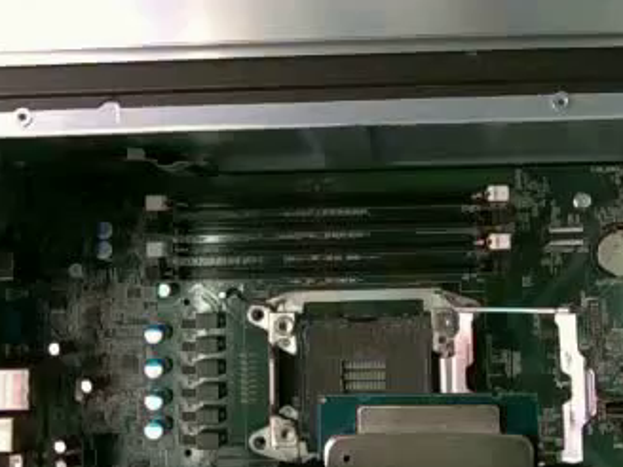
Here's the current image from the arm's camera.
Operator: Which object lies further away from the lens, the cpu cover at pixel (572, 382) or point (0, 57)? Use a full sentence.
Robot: Given the cpu cover at pixel (572, 382) and point (0, 57), the farther one from the lens is point (0, 57).
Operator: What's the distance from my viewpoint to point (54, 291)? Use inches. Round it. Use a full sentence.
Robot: Relative to the camera, point (54, 291) sits at a depth of 14 in.
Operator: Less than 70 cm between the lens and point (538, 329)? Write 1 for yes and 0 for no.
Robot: 1
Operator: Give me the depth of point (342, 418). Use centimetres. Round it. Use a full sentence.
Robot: From where the picture was taken, point (342, 418) is about 16 cm away.
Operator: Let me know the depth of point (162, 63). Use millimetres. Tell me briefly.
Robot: Point (162, 63) lies at roughly 195 mm from the camera.
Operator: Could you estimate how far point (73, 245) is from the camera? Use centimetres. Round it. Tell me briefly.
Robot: The distance from the camera to point (73, 245) is 35 cm.
